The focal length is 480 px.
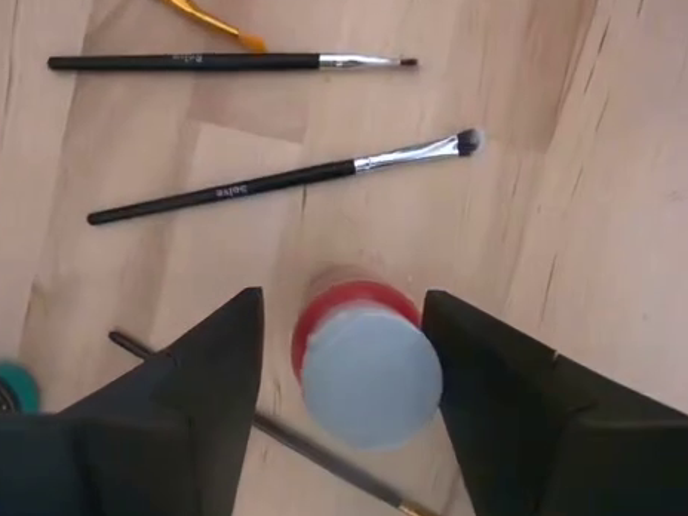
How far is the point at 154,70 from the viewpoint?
180mm

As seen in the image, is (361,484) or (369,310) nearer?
(369,310)

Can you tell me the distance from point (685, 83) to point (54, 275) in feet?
0.84

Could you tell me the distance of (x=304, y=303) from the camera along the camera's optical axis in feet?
0.61

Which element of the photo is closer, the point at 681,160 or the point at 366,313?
the point at 366,313

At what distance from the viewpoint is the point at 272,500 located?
19.0cm

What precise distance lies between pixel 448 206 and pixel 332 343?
117mm

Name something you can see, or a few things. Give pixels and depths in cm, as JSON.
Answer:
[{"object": "red bottle", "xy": [365, 359], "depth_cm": 8.7}]

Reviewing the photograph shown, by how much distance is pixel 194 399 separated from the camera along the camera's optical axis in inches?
2.43

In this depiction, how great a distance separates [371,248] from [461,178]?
44 mm

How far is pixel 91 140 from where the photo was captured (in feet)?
0.59

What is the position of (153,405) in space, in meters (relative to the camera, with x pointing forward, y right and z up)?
(0.058, -0.024, -0.019)

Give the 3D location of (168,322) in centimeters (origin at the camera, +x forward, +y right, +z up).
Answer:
(18.5, -7.0, -2.5)

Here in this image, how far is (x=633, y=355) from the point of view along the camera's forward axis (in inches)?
7.74

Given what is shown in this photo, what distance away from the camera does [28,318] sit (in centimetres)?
18.1

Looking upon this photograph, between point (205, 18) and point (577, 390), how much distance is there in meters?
0.18

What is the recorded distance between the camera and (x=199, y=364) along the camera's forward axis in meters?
0.07

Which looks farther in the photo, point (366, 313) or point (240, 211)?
point (240, 211)
